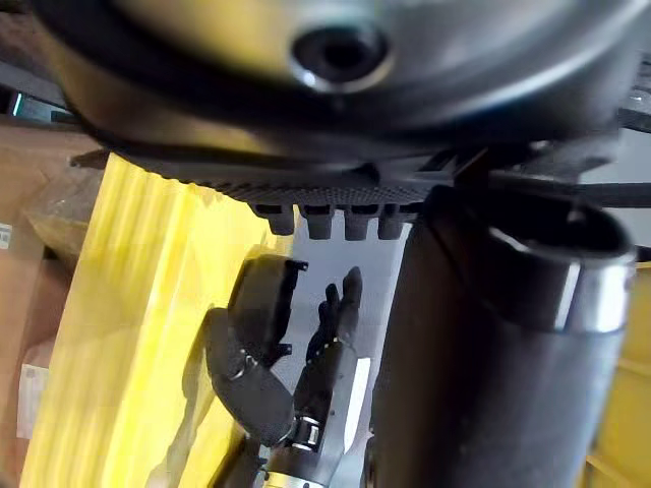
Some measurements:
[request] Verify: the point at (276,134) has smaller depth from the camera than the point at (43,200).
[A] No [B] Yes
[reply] B
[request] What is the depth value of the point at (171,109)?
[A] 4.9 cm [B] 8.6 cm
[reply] A
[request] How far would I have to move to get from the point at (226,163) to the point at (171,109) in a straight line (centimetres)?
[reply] 1.2 cm
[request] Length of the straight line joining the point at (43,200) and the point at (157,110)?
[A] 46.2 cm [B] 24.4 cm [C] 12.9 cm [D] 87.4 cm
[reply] A
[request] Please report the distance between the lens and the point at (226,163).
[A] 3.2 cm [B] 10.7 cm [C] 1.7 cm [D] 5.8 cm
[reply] D
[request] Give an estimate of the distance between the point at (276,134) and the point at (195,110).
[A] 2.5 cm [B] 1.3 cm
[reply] B
